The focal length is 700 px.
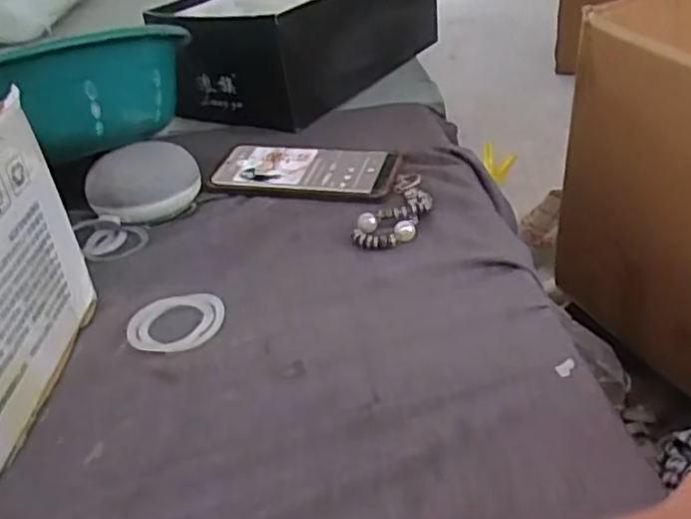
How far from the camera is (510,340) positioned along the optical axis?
0.439m

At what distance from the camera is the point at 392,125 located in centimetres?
73.0

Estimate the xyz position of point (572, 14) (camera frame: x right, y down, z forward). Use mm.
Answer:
(632, -680, 1947)

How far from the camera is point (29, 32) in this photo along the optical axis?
44.74 inches

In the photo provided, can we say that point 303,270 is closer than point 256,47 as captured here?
Yes

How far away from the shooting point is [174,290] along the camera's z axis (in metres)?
0.512

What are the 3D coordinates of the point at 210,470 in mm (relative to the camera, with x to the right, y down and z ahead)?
(-71, 112, 371)

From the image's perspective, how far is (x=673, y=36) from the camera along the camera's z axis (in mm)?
801

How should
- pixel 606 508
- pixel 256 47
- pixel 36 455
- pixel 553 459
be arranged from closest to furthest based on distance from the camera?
pixel 606 508
pixel 553 459
pixel 36 455
pixel 256 47

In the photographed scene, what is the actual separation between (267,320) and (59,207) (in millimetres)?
156

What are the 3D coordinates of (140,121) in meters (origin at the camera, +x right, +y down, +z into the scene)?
(-0.182, -0.122, 0.622)

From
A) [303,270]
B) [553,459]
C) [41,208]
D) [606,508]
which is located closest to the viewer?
[606,508]

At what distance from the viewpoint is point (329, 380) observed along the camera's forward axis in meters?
0.416

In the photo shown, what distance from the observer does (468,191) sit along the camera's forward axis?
587mm

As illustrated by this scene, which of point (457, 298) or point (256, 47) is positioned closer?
point (457, 298)

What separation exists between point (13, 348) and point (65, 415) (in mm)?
52

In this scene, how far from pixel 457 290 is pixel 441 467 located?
5.94 inches

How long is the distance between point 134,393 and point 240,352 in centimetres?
6.9

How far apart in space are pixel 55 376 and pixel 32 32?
2.863 ft

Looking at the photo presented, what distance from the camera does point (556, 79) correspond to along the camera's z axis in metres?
2.425

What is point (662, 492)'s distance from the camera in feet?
1.056

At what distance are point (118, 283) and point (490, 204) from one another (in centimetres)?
30.1

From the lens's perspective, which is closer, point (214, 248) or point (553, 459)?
point (553, 459)
